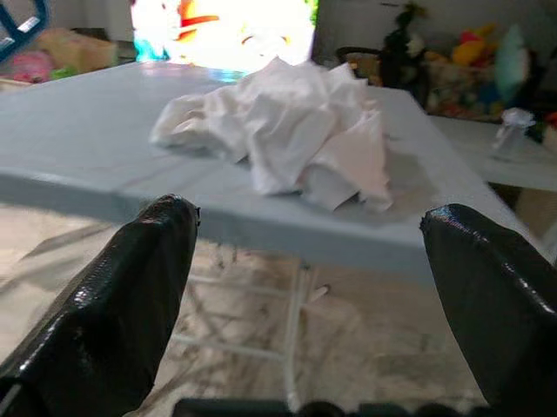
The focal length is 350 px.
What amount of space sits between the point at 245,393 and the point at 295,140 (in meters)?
0.79

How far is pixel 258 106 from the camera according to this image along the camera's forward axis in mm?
332

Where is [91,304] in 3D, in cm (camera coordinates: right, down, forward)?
(-3.0, 1.6, 5.8)

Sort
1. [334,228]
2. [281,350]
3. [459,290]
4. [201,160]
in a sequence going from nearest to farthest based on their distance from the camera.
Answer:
[459,290] → [334,228] → [201,160] → [281,350]

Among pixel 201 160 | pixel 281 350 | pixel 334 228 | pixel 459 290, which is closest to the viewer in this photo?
pixel 459 290

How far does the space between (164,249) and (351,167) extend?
0.28 m

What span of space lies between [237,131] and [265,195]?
102 mm

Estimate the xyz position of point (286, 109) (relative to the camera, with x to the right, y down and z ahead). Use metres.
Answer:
(0.009, -0.089, 0.331)

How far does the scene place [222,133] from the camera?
0.41m

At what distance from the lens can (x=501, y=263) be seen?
68mm

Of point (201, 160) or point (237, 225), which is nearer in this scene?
point (237, 225)

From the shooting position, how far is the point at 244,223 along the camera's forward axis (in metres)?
0.32

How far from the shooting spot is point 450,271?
8.7 centimetres

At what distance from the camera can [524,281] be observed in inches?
2.50

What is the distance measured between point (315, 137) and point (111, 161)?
0.706 feet

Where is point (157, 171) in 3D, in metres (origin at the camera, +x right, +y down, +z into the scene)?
(-0.123, -0.034, 0.366)

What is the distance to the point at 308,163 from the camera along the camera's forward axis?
33.0 cm

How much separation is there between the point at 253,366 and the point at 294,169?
792mm

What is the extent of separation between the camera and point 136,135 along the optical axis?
0.44 metres

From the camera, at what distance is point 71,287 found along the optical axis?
0.201ft

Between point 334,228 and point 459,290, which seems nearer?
point 459,290

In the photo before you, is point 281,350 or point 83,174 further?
point 281,350

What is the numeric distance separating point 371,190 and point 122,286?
0.30 m
